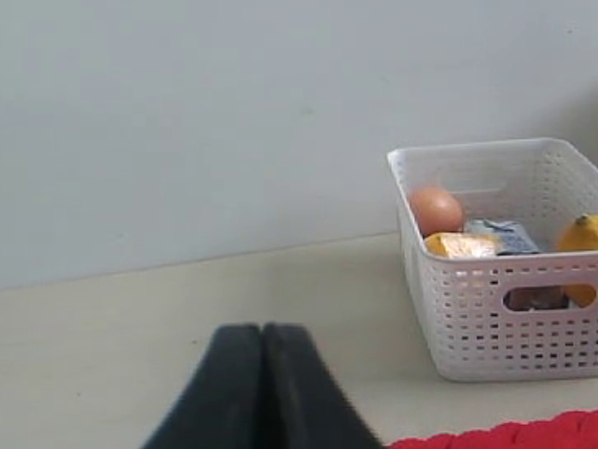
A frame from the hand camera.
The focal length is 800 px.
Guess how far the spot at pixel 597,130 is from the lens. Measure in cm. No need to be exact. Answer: 65cm
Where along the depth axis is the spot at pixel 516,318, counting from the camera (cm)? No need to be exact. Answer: 45cm
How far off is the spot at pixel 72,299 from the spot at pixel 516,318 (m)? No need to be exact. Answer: 0.32m
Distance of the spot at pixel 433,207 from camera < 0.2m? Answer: nope
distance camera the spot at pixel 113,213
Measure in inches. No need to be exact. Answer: 24in
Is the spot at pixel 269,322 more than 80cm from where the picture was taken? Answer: nope
